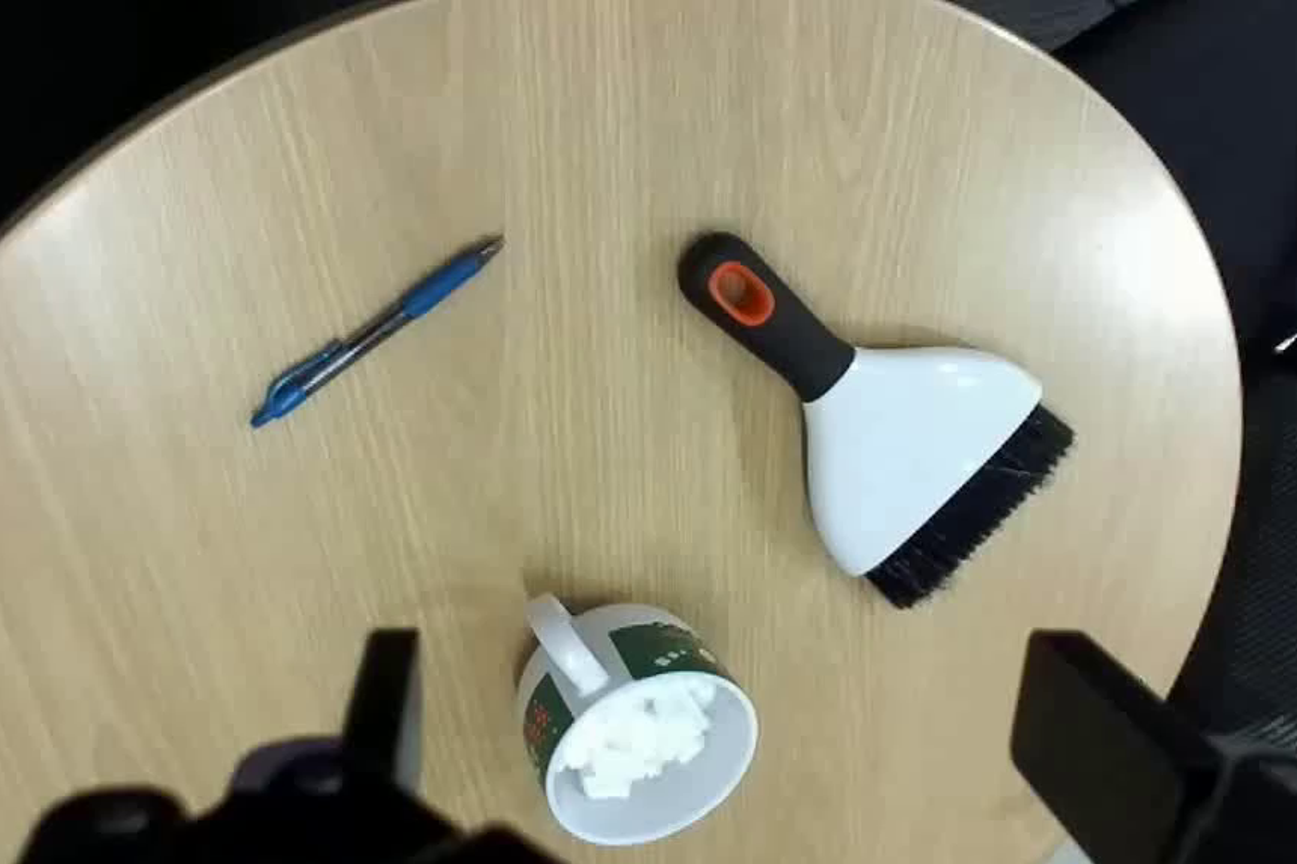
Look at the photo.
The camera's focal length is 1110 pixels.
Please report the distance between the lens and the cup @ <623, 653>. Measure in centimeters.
Somewhere near 56.9 cm.

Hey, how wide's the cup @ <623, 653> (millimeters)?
I'd estimate 134 mm.

